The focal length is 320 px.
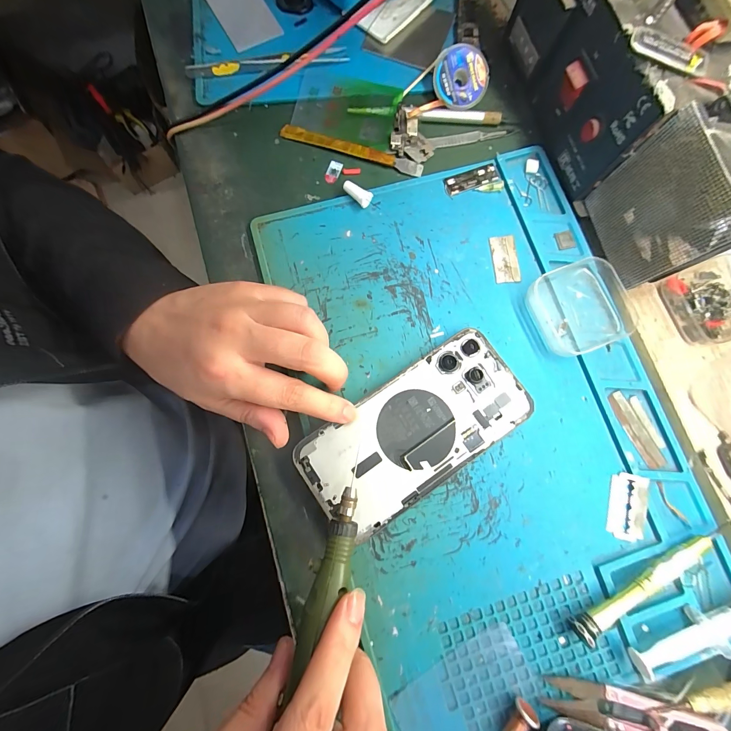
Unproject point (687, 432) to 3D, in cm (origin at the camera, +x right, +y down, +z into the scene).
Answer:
(23.5, 4.9, 23.3)

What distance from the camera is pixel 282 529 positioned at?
215 millimetres

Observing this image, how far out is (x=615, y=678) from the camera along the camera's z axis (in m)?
0.198

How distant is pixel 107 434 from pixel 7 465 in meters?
0.069

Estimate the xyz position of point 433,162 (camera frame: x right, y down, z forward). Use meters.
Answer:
(0.057, -0.169, 0.265)

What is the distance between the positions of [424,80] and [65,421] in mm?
380

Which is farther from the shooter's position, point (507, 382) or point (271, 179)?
point (271, 179)

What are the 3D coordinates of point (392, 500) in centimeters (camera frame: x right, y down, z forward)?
(1.8, 8.8, 20.8)

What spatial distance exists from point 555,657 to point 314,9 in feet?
1.740

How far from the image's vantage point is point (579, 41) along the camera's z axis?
208 mm

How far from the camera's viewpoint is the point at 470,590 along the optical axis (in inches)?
8.13

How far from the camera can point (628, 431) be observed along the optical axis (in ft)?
0.750

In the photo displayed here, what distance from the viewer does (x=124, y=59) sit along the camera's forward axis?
1.041 meters

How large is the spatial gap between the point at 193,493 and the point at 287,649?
189 millimetres

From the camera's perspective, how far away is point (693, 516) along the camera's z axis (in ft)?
0.702

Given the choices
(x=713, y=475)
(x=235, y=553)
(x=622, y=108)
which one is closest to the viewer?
(x=622, y=108)

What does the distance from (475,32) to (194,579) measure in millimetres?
575

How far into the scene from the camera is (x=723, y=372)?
23.5 centimetres

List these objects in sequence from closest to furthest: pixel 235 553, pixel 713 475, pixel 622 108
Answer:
1. pixel 622 108
2. pixel 713 475
3. pixel 235 553

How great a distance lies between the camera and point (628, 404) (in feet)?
0.754

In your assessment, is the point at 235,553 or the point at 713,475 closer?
the point at 713,475

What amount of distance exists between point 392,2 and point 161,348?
34.6 cm

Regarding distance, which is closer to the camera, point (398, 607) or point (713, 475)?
point (398, 607)
